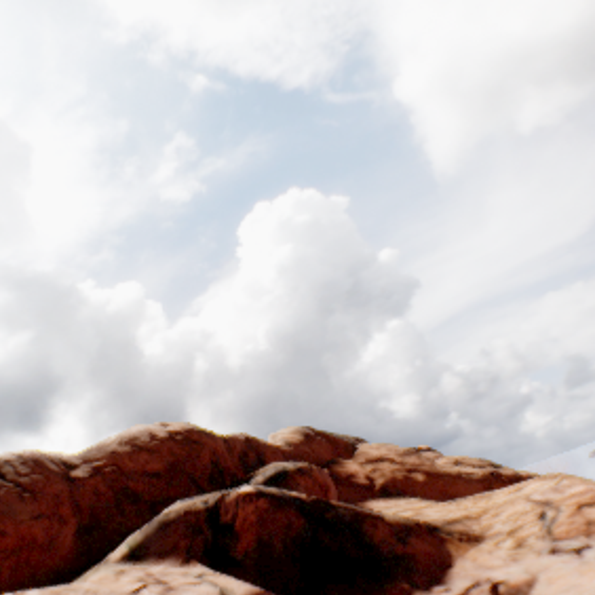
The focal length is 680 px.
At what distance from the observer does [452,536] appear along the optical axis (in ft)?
82.7

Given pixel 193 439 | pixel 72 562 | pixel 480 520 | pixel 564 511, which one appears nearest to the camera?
pixel 72 562

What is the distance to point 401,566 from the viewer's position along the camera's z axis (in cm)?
2276

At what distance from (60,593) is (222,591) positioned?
437 centimetres

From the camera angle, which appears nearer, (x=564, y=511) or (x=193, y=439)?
(x=564, y=511)

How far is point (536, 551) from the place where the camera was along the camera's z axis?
23.2m

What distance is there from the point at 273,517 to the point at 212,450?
7.29 m

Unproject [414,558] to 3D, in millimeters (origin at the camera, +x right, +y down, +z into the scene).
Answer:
(3769, 9080, 23403)

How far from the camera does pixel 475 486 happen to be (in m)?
38.9

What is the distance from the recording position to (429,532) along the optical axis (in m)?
25.3

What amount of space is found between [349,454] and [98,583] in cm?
2311

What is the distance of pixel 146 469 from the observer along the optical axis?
26.9 meters

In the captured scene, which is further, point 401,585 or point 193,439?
point 193,439

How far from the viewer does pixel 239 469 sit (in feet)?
101

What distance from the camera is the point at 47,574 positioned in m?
22.9

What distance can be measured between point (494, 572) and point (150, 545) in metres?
10.9

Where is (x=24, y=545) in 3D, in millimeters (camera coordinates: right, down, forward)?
(-9600, 8917, 22473)

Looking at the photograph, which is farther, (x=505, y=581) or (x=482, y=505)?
(x=482, y=505)

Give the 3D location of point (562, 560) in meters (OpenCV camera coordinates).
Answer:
(8.03, 8.42, 22.10)

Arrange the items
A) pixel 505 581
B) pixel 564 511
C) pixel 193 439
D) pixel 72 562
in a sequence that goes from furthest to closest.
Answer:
pixel 193 439 > pixel 564 511 > pixel 72 562 > pixel 505 581

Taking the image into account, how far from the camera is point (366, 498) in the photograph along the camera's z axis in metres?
34.3

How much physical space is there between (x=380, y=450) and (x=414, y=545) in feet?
55.9

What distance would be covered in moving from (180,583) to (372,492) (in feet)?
59.9
